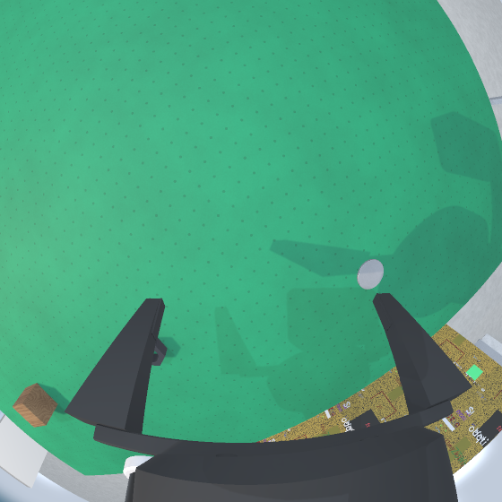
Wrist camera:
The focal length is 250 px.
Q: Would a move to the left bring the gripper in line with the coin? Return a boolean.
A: False
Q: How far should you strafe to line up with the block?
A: 235 mm left
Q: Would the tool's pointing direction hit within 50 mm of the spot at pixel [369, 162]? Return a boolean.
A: False
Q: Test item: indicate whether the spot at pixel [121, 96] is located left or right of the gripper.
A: Left
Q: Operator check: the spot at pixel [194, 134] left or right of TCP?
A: Left
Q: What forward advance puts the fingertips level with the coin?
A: 55 mm
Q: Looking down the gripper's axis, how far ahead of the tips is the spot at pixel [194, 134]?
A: 83 mm
